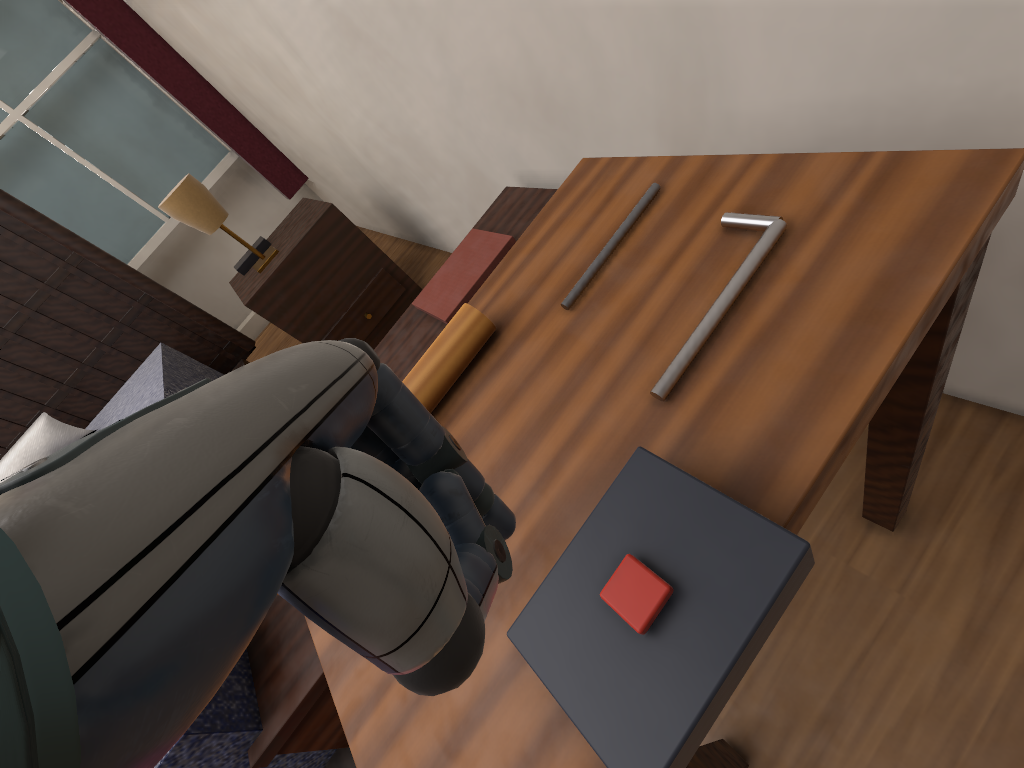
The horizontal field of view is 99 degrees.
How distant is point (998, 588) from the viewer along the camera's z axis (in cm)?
70.7

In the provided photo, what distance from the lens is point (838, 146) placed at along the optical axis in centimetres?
60.4

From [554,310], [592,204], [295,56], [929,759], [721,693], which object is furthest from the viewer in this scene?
[295,56]

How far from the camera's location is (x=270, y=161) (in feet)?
9.36

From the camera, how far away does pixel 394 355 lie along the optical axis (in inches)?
42.81

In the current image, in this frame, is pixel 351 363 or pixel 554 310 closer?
pixel 351 363

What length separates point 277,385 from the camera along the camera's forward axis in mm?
85

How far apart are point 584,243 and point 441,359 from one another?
19.9cm

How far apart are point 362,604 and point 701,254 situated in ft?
1.27

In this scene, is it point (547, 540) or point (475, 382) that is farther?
point (475, 382)

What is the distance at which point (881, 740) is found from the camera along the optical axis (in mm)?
694

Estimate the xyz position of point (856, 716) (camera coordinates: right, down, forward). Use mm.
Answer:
(570, 550, 721)

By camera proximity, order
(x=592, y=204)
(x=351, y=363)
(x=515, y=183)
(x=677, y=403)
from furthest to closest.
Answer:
(x=515, y=183)
(x=592, y=204)
(x=677, y=403)
(x=351, y=363)

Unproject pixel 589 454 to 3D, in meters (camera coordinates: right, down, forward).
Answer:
(0.060, 0.055, 0.338)

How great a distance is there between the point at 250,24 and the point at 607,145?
1.46 meters

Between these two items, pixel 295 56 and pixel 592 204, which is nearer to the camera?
pixel 592 204

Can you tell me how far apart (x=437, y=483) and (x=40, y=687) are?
94mm

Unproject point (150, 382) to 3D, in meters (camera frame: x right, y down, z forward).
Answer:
(-1.470, -0.006, 1.771)

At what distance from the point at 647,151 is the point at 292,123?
6.835 ft

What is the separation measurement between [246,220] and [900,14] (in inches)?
142.61

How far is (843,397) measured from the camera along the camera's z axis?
0.862 feet

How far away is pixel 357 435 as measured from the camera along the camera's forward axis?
4.17 inches

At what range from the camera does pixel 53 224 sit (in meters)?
1.75
